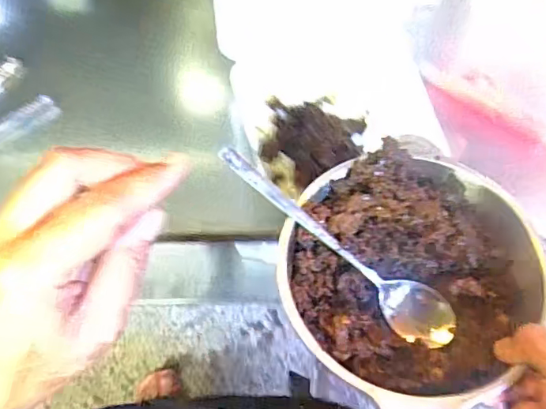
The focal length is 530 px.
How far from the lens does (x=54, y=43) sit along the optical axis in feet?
2.23

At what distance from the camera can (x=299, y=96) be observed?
20.58 inches

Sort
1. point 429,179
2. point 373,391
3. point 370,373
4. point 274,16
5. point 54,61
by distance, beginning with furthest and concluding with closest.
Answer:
point 54,61, point 274,16, point 429,179, point 370,373, point 373,391

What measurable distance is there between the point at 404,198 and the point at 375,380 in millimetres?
125

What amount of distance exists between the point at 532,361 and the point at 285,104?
1.064 ft

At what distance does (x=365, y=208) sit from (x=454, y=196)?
2.76 inches

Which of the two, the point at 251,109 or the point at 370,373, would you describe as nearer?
the point at 370,373

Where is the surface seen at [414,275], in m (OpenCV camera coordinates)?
(0.103, 0.052, 0.379)

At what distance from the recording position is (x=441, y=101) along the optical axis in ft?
1.87

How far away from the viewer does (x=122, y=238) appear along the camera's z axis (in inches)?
9.74

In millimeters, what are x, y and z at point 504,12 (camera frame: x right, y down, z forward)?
(297, -247, 668)

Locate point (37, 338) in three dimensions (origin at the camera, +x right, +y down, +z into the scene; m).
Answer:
(-0.096, 0.055, 0.218)

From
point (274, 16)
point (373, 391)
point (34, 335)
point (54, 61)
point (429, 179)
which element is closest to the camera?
point (34, 335)

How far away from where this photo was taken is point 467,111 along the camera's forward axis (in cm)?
55.4

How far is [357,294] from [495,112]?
279 millimetres

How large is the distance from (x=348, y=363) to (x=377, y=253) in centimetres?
8.2

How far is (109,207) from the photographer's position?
0.747ft

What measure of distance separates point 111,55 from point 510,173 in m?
0.52

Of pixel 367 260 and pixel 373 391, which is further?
pixel 367 260

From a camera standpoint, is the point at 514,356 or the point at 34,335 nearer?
the point at 34,335

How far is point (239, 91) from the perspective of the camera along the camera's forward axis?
20.73 inches

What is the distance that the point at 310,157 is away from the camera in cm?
52.0

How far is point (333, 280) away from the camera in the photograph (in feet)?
1.23
